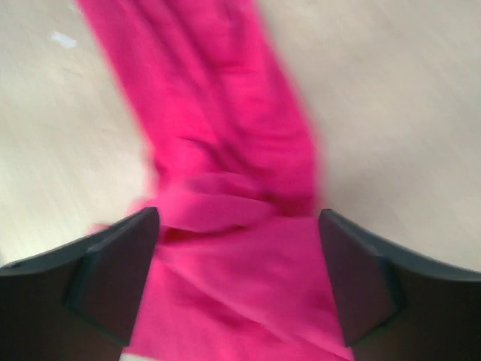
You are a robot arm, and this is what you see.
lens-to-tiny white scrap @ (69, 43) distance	37 centimetres.
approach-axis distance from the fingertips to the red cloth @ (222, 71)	19 centimetres.
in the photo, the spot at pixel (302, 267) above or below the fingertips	Below.
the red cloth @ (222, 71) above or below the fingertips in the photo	Above.
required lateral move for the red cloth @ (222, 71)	Left.
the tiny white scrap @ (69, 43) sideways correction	Left by 22 centimetres.
